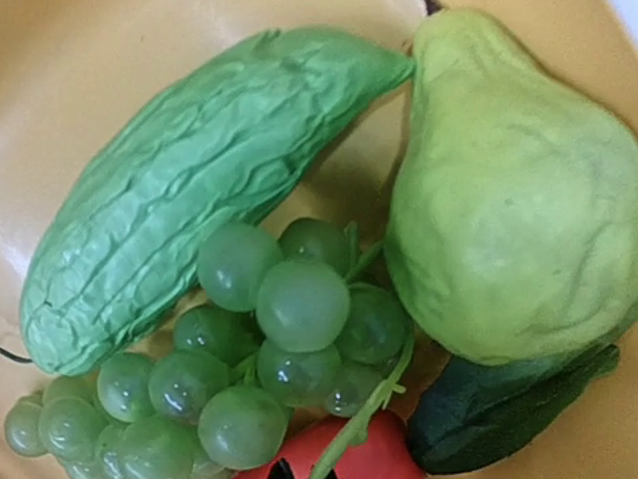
Could you figure out which of the point at 403,423 and the point at 580,274 is farther away?
Answer: The point at 403,423.
Range to the point at 221,449?
Answer: 9.1 cm.
What's the distance from my viewpoint to the point at 548,127?
Answer: 8.1 cm.
Checking: how far is the point at 234,194 from my camera right now?
Answer: 10.0 cm.
